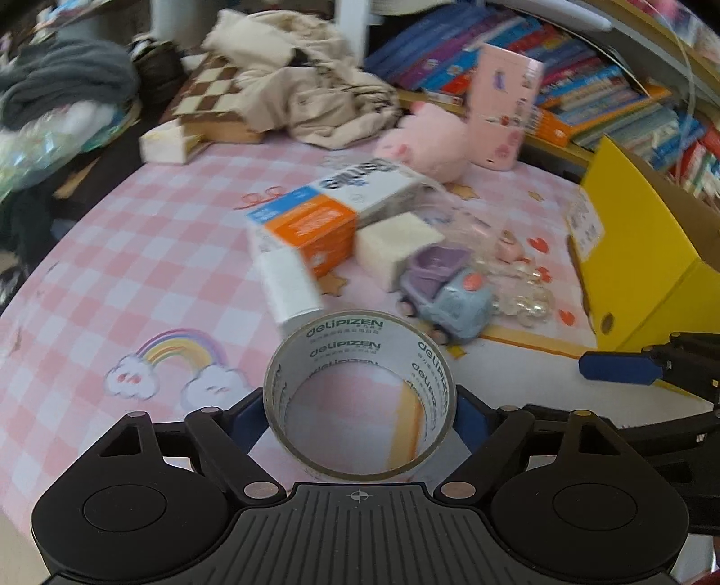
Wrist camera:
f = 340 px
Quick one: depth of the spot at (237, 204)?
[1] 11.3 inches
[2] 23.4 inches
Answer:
1
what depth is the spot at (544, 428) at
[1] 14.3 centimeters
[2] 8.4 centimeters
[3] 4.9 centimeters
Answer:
2
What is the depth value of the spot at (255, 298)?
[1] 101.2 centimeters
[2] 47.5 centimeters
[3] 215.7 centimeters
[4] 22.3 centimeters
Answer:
4
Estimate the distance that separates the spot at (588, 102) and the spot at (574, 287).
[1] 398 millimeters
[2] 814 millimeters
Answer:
1
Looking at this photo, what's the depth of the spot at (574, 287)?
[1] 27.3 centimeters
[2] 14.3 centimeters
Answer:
1
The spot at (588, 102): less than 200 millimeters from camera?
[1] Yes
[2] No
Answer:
2
